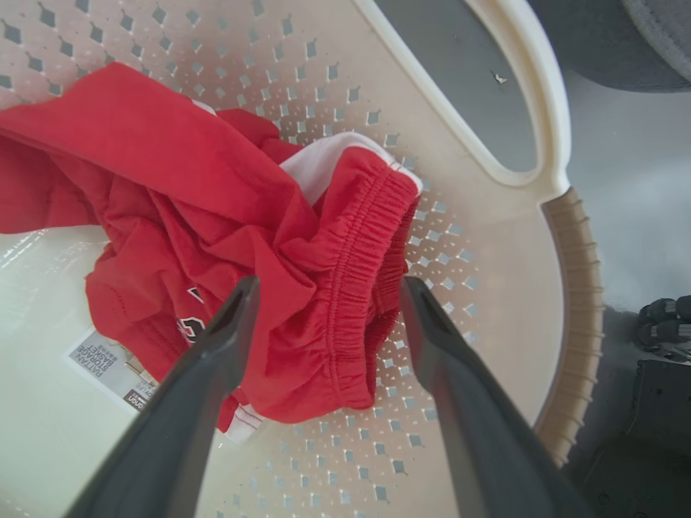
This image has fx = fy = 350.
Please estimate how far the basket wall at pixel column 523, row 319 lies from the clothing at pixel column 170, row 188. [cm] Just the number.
15.0

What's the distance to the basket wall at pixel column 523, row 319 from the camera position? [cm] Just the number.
14.3

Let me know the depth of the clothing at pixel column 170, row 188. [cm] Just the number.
13.5

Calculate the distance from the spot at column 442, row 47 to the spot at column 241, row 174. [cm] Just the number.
27.7

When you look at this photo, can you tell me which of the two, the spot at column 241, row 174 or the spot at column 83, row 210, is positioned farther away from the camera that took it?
spot at column 83, row 210

